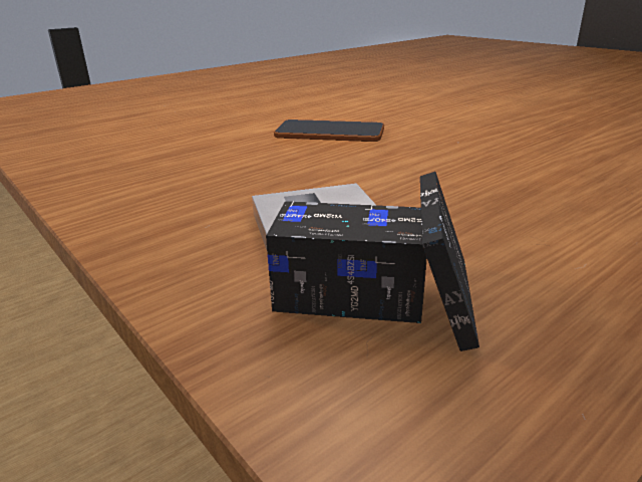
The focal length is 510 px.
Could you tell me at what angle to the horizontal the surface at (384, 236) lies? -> 0°
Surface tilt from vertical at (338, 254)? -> 0°
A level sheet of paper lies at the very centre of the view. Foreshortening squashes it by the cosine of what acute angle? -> 62°
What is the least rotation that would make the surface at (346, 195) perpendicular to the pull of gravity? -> 0°
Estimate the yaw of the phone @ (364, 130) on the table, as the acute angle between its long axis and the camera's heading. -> 78°
